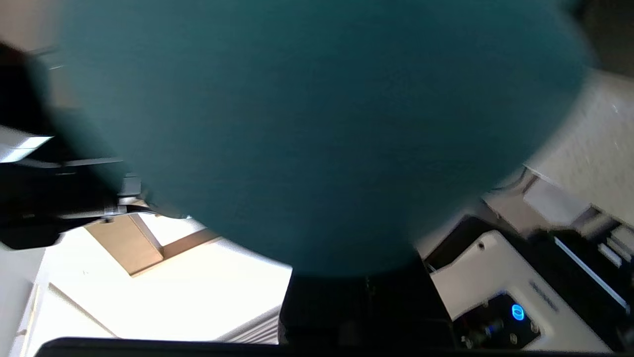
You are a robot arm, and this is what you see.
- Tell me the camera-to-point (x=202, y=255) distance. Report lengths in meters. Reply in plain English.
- I'd say 3.85 metres.
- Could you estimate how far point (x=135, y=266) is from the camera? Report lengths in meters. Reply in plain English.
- The depth is 3.66 metres.
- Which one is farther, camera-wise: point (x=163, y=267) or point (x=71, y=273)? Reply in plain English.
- Point (x=163, y=267).
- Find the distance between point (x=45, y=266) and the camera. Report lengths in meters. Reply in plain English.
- 2.51 metres or so.
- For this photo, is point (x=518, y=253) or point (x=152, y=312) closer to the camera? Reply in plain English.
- The closer one is point (x=518, y=253).
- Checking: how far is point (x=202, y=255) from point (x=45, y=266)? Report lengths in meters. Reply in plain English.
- ~1.56 metres
